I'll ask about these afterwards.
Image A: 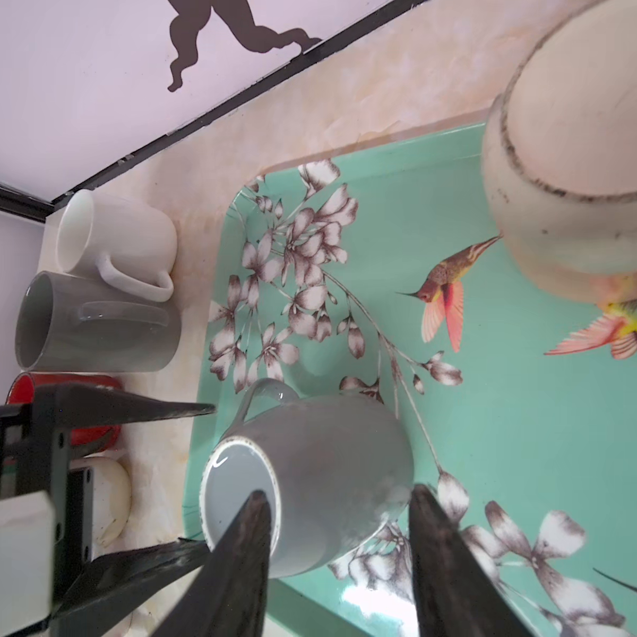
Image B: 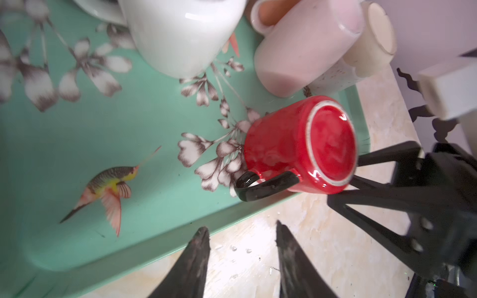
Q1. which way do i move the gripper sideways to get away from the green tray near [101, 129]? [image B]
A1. right

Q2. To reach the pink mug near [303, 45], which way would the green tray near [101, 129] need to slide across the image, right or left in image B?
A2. right

